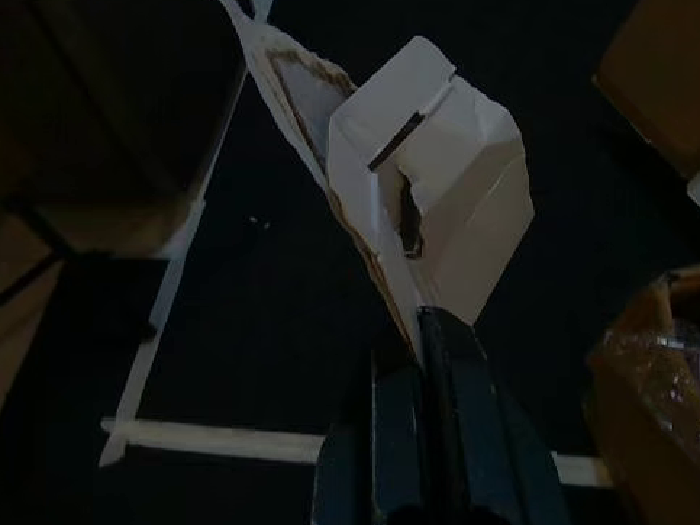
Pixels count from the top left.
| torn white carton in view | Yes |
